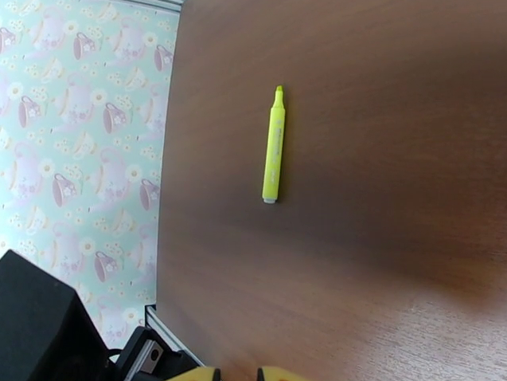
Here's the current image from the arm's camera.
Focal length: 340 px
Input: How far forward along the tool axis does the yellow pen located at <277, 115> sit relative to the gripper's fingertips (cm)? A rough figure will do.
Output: ~28 cm
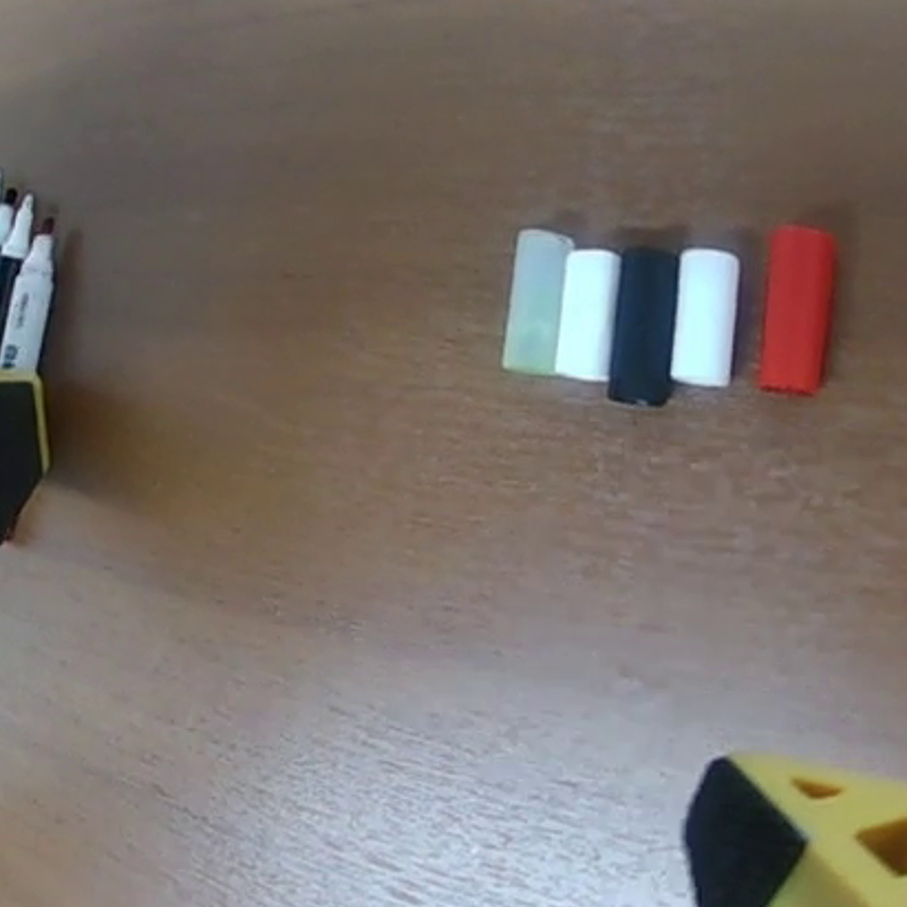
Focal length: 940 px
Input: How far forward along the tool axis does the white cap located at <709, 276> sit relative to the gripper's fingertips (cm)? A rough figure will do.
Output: ~14 cm
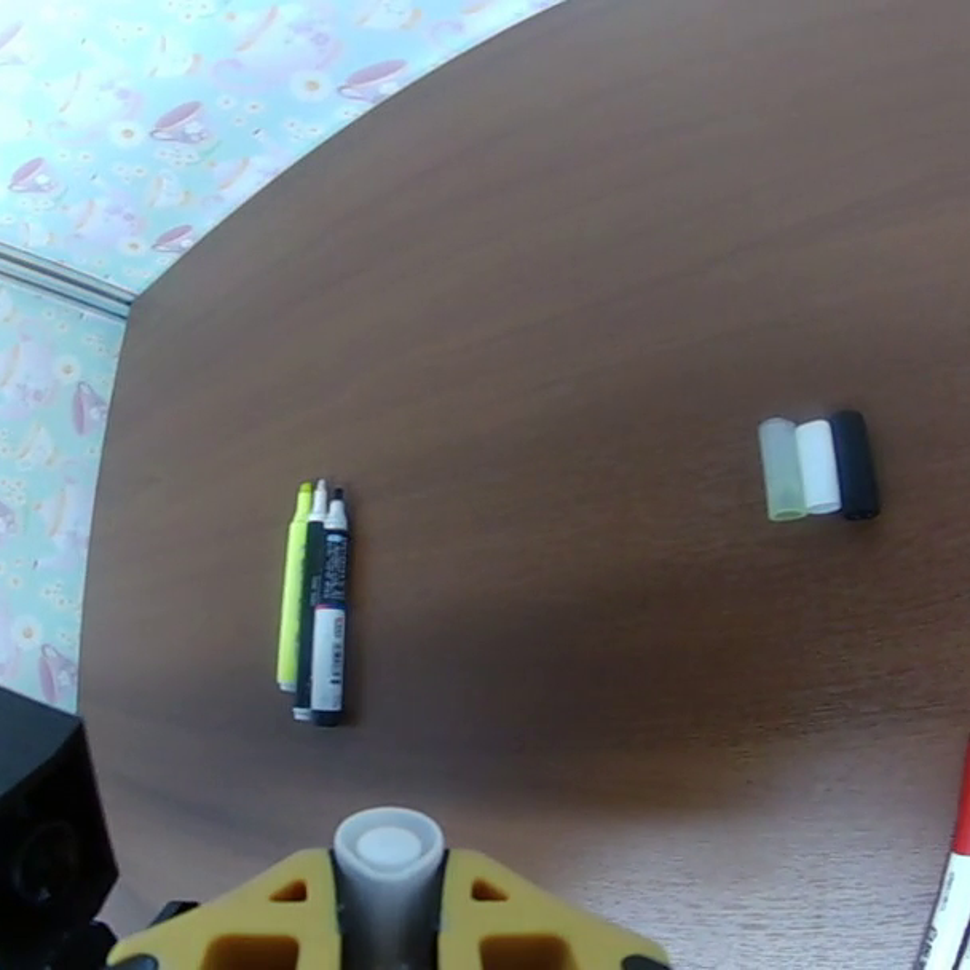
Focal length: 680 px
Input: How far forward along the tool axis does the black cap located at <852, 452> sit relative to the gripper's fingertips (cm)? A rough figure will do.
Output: ~13 cm
